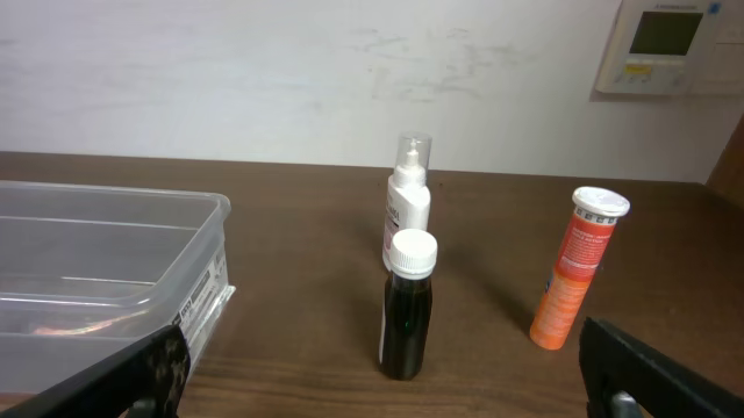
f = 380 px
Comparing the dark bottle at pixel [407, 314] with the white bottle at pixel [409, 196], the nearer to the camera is the dark bottle.
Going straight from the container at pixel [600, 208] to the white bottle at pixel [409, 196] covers 6 inches.
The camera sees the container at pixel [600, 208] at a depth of 10 inches.
